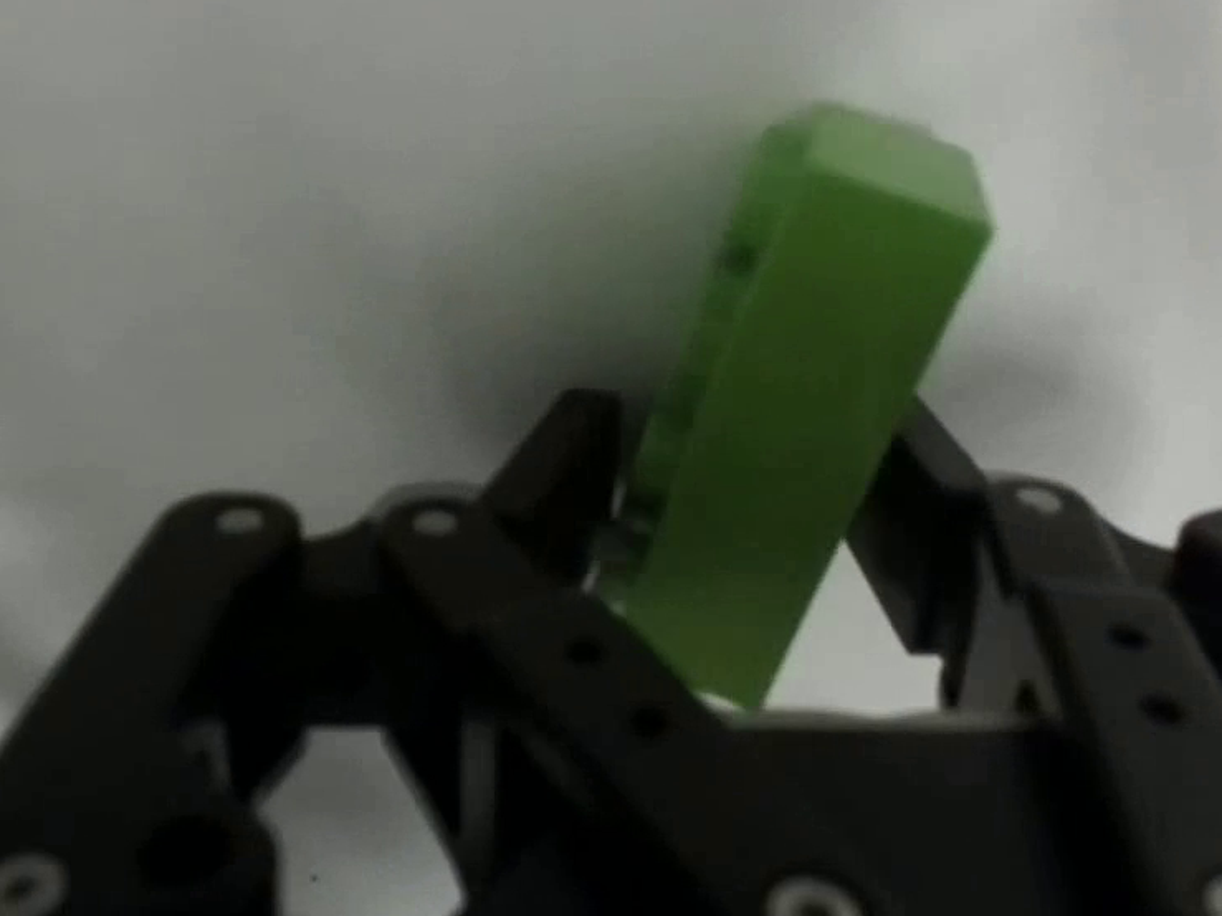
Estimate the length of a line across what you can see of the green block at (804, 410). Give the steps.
Real span ≈ 2.5 cm
Edge pixels: (680, 351), (884, 448)
Span in pixels = √((884 − 680)² + (448 − 351)²) = 226 px
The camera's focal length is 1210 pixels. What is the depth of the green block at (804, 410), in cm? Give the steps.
Distance = focal length × real span ÷ span in pixels = 1210 × 2.5 ÷ 226 = 13.4 cm
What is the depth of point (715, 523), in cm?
14.3
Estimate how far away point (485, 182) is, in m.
0.132
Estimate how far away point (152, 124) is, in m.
0.121
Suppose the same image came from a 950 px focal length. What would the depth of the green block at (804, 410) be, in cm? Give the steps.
Distance = focal length × real span ÷ span in pixels = 950 × 2.5 ÷ 226 = 10.5 cm
